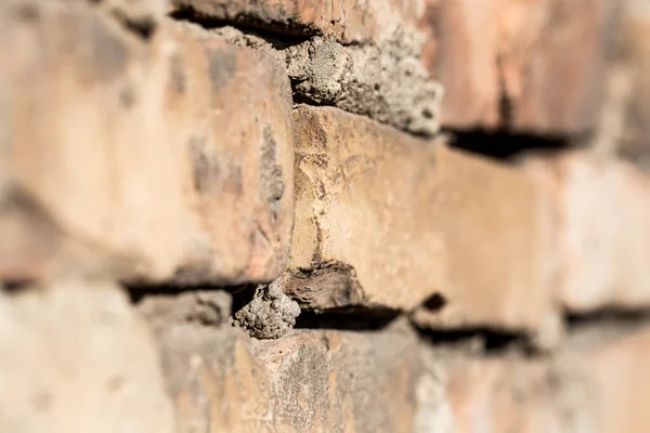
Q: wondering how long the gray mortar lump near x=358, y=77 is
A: about 8 centimetres
